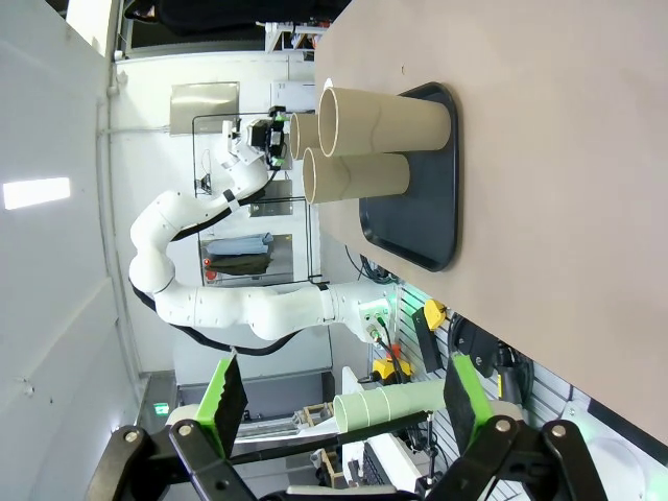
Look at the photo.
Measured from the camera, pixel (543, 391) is 0.51 meters away.
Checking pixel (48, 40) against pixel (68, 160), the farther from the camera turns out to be pixel (68, 160).
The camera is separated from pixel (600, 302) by 0.27 meters.
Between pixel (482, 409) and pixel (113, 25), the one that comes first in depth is pixel (482, 409).
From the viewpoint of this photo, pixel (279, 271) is 4.36 meters away.
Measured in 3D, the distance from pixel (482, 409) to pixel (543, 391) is 0.52 meters.
